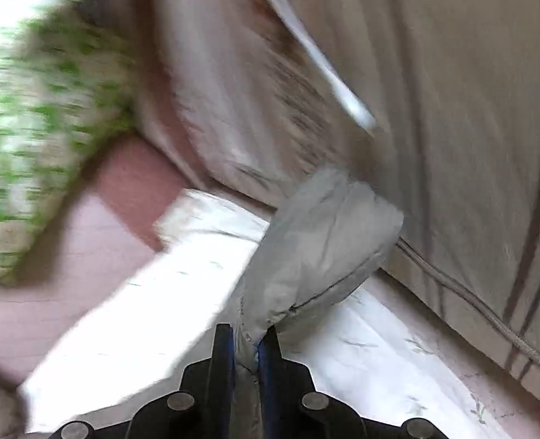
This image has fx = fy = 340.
### As seen in the photo, which lies farther from the camera: point (46, 304) or point (14, 94)?
point (46, 304)

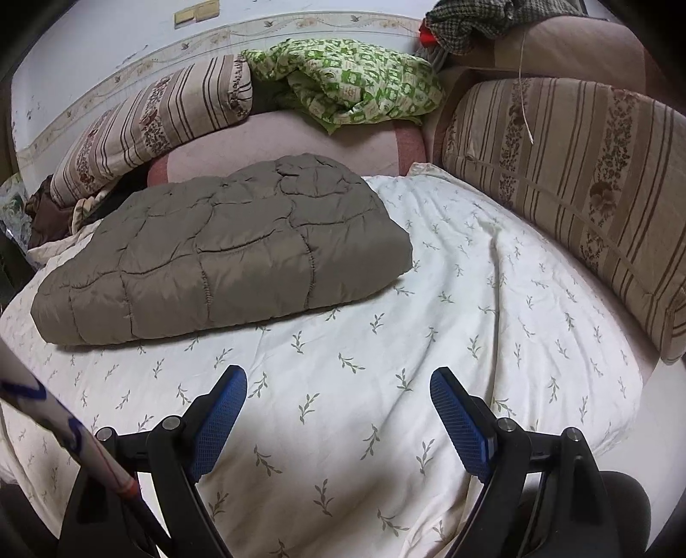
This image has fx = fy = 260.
### As seen in the photo, which lies farther from the camera: point (421, 221) or point (246, 232)?
point (421, 221)

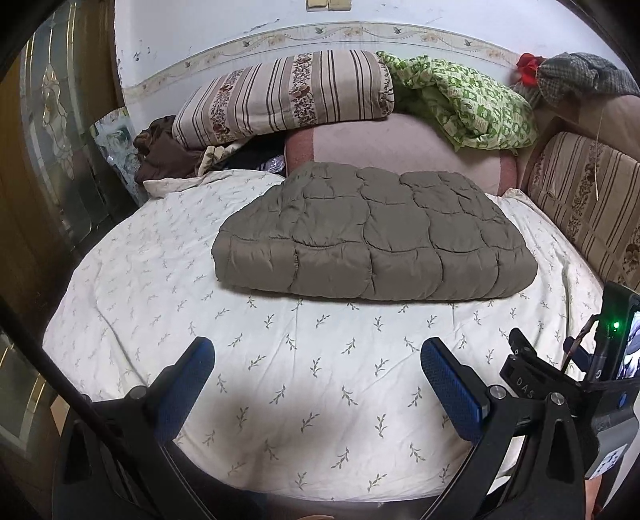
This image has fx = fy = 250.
### As seen in the photo, which lies farther from the camera: point (297, 328) or point (245, 443)?
point (297, 328)

